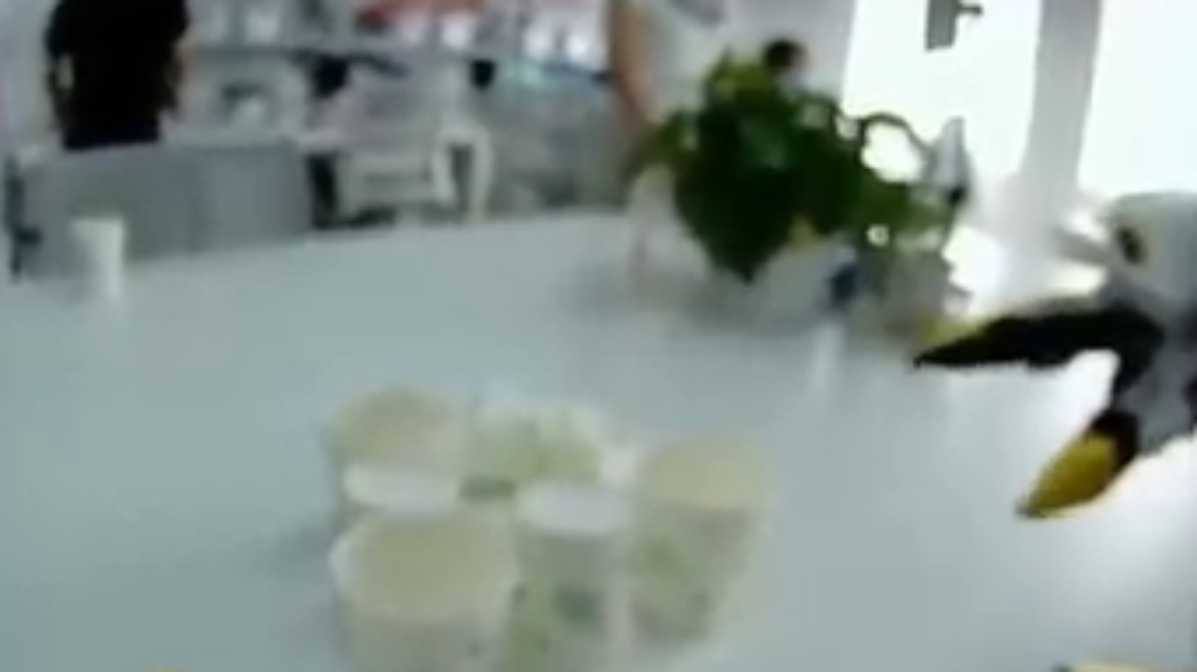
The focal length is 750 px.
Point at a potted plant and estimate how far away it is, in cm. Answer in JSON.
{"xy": [782, 197], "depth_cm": 79.6}
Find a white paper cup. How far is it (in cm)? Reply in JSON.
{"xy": [96, 239], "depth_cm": 74.7}
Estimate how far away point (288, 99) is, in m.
4.441
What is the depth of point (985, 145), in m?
4.866
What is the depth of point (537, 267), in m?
1.035
